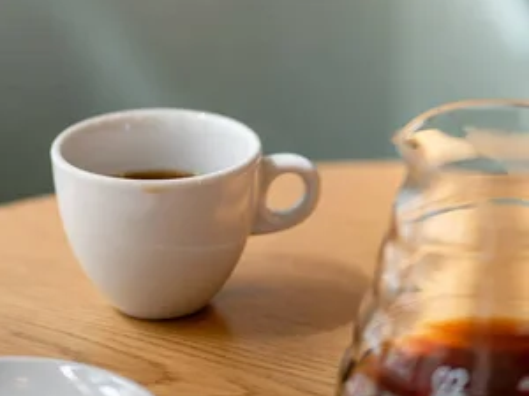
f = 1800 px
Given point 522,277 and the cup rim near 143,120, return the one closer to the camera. Point 522,277.
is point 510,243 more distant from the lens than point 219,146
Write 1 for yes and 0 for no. 0
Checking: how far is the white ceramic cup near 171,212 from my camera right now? 69.4 centimetres.
